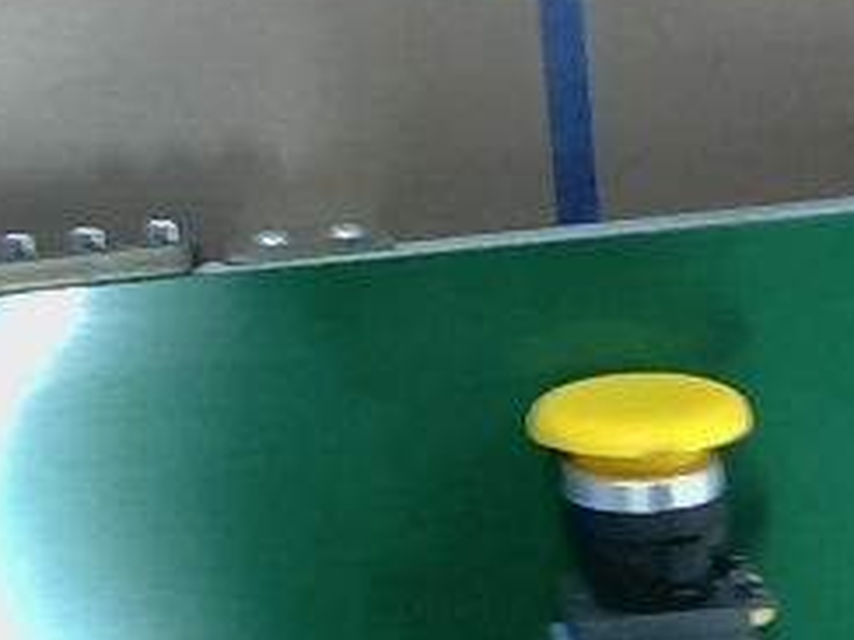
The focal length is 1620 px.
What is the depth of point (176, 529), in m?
0.33
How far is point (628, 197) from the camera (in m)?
0.38
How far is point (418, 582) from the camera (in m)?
0.33
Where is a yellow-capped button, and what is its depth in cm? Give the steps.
Position in the image: (628, 421)
Edges: (526, 426), (750, 426)
Apparent size = 750 - 526 = 224 px
Actual size ≈ 4.1 cm
Depth = focal length * actual size / apparent size = 1620 * 4.1 / 224 = 29.7 cm
